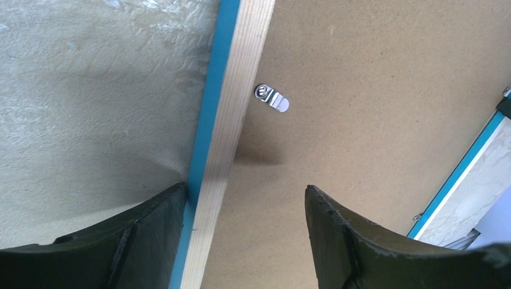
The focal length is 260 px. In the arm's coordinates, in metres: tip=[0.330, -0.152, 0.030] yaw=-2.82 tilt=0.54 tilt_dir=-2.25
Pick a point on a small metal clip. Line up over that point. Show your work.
Small metal clip: pixel (265, 93)
Where the gripper would land: (236, 176)
Gap right in the picture: about 0.018 m
Gap up in the picture: about 0.051 m
Picture right, in the arm's axes = (cos(yaw), sin(yaw)) = (cos(-2.82), sin(-2.82)) = (-0.949, -0.316)
Picture up, in the arm's axes = (-sin(yaw), cos(yaw)) = (0.316, -0.949)
Move = gap right * picture right + gap up * picture up = 0.018 * (-0.949, -0.316) + 0.051 * (0.316, -0.949) = (-0.001, -0.054) m
Target = tip + move = (0.330, -0.152) + (-0.001, -0.054) = (0.329, -0.206) m
Distance to move = sqrt((-0.001)^2 + (-0.054)^2) = 0.054 m
Already lined up (within 0.02 m)? 0.054 >= 0.02, so no
